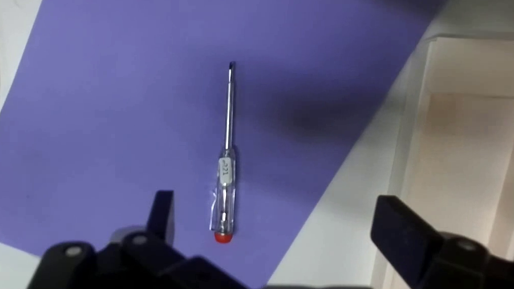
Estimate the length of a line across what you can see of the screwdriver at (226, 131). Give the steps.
Real size ≈ 14.1 cm
Edges: (221, 243), (229, 65)
Size in the image = √((229 − 221)² + (243 − 65)²) = 178 px
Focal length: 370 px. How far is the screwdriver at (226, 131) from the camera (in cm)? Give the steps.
Depth = focal length × real size ÷ size in the image = 370 × 14.1 ÷ 178 = 29.3 cm
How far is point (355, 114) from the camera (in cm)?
28.5
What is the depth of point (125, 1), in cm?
27.1
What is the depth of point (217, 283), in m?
0.09
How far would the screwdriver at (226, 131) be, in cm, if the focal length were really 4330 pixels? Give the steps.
Depth = focal length × real size ÷ size in the image = 4330 × 14.1 ÷ 178 = 343.0 cm
